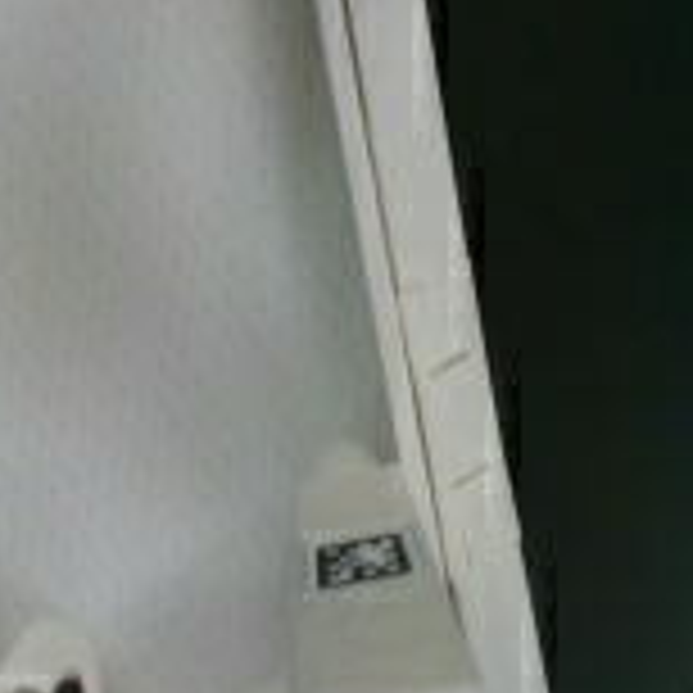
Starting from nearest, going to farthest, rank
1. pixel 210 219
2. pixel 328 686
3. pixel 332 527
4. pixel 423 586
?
pixel 328 686
pixel 423 586
pixel 332 527
pixel 210 219

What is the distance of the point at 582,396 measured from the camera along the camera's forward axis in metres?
0.238

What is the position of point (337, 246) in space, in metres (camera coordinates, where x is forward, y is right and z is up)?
(0.231, -0.003, 0.018)

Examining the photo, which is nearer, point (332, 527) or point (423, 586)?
point (423, 586)

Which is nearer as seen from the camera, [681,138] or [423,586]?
[423,586]

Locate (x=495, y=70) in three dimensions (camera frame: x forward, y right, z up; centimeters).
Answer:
(23.0, 4.8, 5.0)

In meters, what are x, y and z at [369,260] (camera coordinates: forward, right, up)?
(0.207, 0.007, 0.014)

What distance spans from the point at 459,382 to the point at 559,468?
51 millimetres

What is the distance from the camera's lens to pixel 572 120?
23.2cm

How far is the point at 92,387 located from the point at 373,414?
9.0cm

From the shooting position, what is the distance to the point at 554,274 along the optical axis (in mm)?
235

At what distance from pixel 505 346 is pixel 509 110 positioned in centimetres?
4.3

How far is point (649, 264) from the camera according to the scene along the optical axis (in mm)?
236

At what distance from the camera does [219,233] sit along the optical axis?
0.229 meters

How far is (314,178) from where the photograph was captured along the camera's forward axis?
0.751 feet

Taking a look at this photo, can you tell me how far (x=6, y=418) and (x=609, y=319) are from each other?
196 millimetres

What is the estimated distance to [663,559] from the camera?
0.795 ft

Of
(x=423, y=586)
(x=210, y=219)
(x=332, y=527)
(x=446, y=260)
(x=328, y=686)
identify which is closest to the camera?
(x=328, y=686)

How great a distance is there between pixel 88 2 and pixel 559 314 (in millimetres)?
159

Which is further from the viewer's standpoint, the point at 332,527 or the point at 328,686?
the point at 332,527

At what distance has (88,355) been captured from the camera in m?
0.229

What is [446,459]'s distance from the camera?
0.211m

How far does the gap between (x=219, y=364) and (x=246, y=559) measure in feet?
0.123
